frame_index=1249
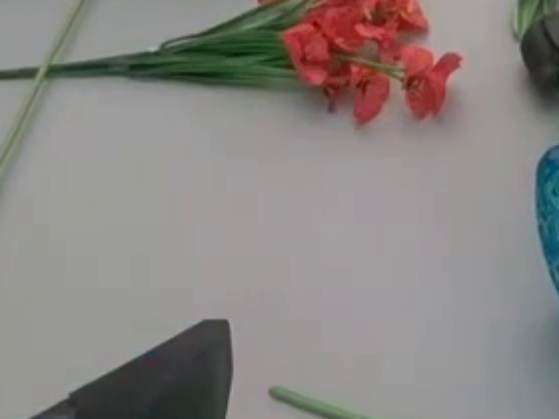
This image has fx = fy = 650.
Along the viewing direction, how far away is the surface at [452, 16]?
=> The surface at [452, 16] is at a depth of 38.0 centimetres.
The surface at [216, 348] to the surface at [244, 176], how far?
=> Straight-line distance, the surface at [216, 348] to the surface at [244, 176]: 25.5 centimetres.
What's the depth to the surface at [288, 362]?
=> Seen from the camera, the surface at [288, 362] lies at a depth of 27.8 centimetres.
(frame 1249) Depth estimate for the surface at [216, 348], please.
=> The surface at [216, 348] lies at roughly 9.5 centimetres from the camera.
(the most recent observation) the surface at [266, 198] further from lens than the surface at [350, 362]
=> Yes
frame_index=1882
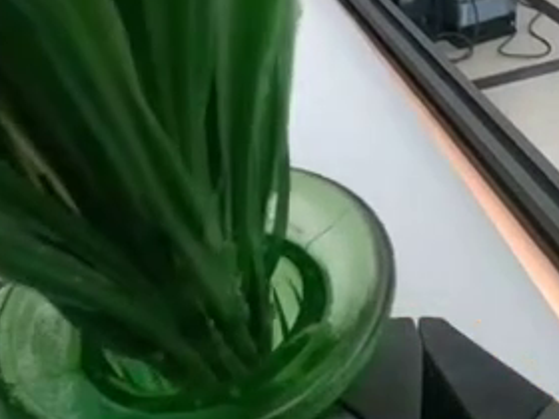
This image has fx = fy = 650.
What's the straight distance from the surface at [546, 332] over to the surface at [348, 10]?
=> As the crow flies, the surface at [546, 332] to the surface at [348, 10] is 32.2 centimetres.
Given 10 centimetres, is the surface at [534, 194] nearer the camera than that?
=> No
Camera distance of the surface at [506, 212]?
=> The surface at [506, 212] sits 28.8 centimetres from the camera.
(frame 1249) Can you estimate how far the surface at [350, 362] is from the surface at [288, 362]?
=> The real-world distance between the surface at [288, 362] and the surface at [350, 362] is approximately 2.7 centimetres.
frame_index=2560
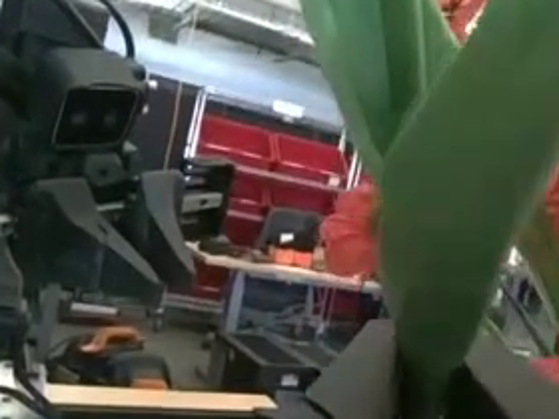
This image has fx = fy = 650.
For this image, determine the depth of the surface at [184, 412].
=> The scene depth at the surface at [184, 412] is 78.1 centimetres.
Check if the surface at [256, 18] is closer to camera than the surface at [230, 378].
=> No
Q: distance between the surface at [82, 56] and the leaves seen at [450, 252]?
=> A straight line from the surface at [82, 56] to the leaves seen at [450, 252] would be 32.9 centimetres long.
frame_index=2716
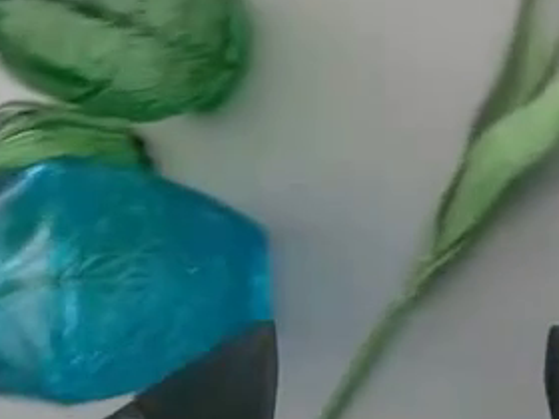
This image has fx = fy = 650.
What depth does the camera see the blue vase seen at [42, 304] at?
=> The blue vase seen at [42, 304] appears at a camera distance of 17.4 centimetres.
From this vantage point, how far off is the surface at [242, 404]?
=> The surface at [242, 404] sits 8.1 centimetres from the camera.
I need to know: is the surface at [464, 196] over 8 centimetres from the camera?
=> Yes
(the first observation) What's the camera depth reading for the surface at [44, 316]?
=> The camera is separated from the surface at [44, 316] by 33.0 centimetres.
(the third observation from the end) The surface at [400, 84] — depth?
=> The scene depth at the surface at [400, 84] is 39.1 centimetres.
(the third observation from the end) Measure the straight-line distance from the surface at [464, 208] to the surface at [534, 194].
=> In the real scene, the surface at [464, 208] and the surface at [534, 194] are separated by 3.4 centimetres, point to point.
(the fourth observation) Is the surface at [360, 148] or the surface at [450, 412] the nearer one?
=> Between the surface at [360, 148] and the surface at [450, 412], the one closer to the camera is the surface at [450, 412].
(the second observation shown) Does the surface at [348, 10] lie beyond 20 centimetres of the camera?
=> Yes
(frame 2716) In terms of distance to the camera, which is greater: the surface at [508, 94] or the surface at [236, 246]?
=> Of the surface at [508, 94] and the surface at [236, 246], the more distant from the viewpoint is the surface at [236, 246].
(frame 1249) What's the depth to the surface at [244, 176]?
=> Looking through the camera, the surface at [244, 176] is about 34.8 centimetres away.
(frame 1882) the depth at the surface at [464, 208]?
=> The surface at [464, 208] lies at roughly 29.5 centimetres from the camera.
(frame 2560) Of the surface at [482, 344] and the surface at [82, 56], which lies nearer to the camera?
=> Between the surface at [482, 344] and the surface at [82, 56], the one more in the foreground is the surface at [482, 344].
